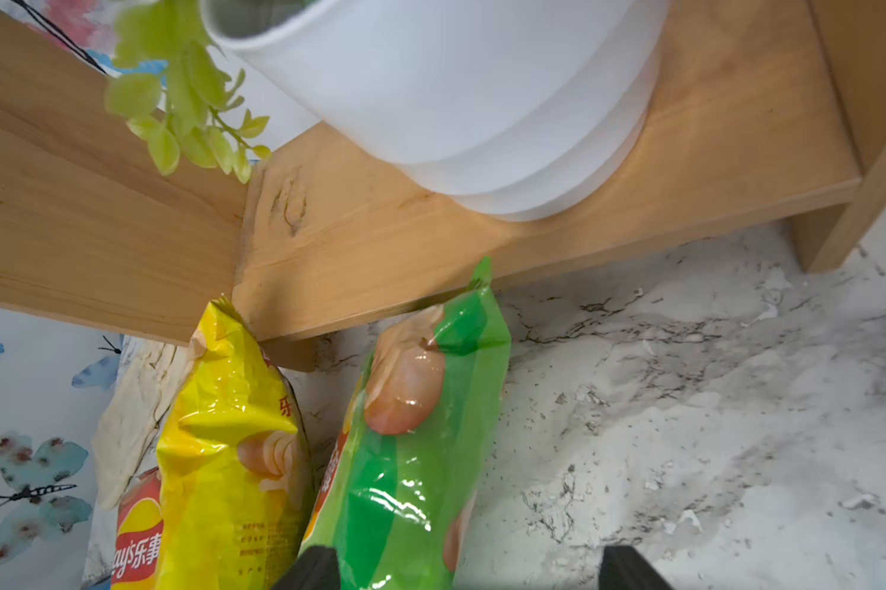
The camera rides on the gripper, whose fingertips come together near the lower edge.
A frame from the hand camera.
The approach-axis offset between the TCP and the green bag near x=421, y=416 is 4 centimetres.
In the photo, the green bag is found to the left of the gripper.
The in-plane displacement between the gripper axis and the white flower pot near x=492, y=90 amounts to 1 centimetre to the right and 10 centimetres up.
To face the green bag head-on, the arm should shift in its camera frame up.
